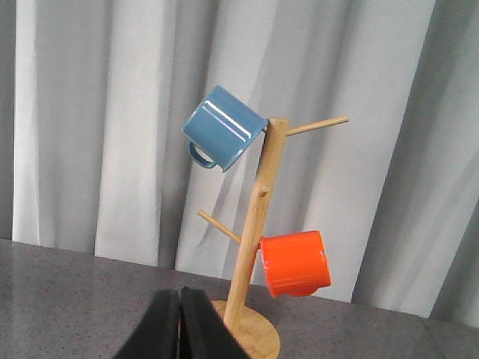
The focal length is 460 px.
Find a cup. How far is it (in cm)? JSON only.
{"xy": [223, 126], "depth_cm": 47.1}
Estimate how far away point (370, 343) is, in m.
0.631
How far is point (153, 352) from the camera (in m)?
0.082
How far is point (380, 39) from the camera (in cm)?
55.6
